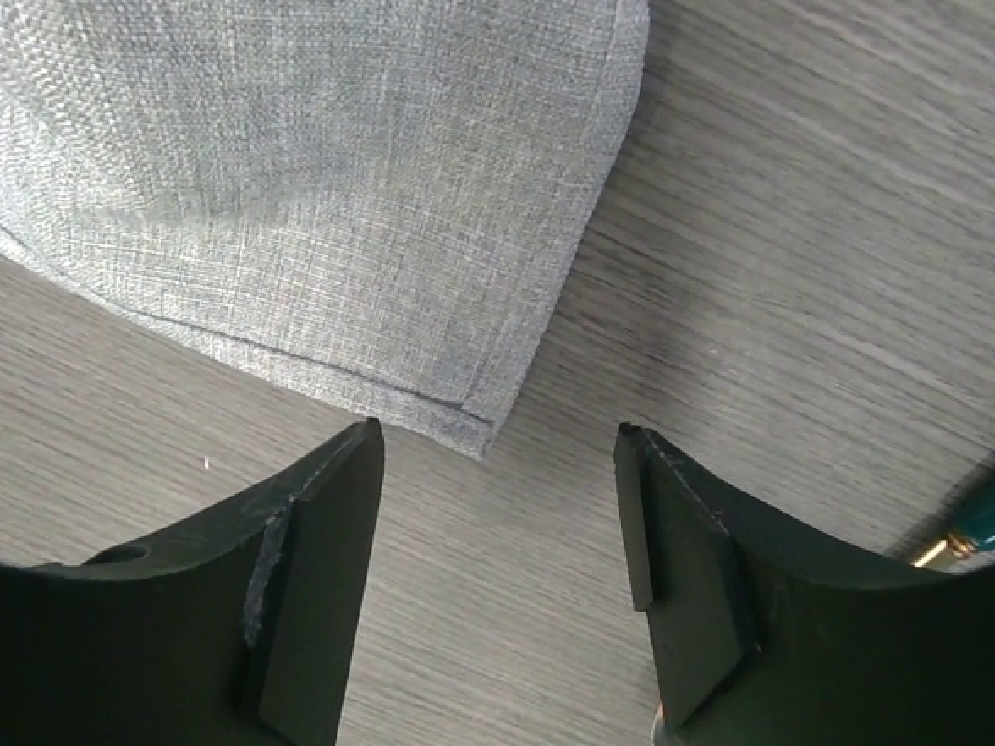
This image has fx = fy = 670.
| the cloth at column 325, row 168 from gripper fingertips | 6.8 cm |
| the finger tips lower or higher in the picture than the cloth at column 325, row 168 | lower |
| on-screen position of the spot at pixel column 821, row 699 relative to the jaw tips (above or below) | below |
